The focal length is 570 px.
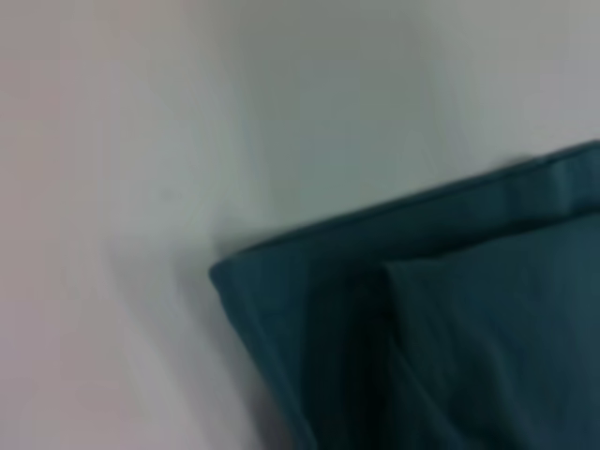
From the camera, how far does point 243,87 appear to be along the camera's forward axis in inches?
8.30

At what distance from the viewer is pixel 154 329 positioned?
180 mm

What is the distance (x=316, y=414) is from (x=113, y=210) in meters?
0.10

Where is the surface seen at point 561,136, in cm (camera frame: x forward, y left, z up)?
(28.3, -13.1, 4.6)

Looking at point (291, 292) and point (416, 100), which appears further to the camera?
point (416, 100)

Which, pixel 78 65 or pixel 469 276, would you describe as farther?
pixel 469 276

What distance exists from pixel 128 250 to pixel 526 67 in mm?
215

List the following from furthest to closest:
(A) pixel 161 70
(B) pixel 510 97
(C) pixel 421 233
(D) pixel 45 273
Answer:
1. (B) pixel 510 97
2. (C) pixel 421 233
3. (A) pixel 161 70
4. (D) pixel 45 273

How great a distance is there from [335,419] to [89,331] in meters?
0.09

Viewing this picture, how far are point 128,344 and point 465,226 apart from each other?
0.14 meters

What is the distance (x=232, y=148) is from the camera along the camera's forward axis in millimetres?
203

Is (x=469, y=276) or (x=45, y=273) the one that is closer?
(x=45, y=273)

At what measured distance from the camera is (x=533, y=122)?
277 millimetres

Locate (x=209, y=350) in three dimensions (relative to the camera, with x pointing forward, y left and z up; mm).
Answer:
(187, 27, -40)

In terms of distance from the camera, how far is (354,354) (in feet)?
0.67

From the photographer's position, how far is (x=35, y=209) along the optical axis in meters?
0.17

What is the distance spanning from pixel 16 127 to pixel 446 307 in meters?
0.16

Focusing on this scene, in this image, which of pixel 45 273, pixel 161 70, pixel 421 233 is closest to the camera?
pixel 45 273

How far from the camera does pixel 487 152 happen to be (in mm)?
259

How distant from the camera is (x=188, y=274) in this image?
188 millimetres

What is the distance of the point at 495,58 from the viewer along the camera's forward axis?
276 mm

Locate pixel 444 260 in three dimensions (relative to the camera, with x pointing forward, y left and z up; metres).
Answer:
(0.220, -0.058, -0.012)

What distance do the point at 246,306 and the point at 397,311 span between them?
0.06 meters
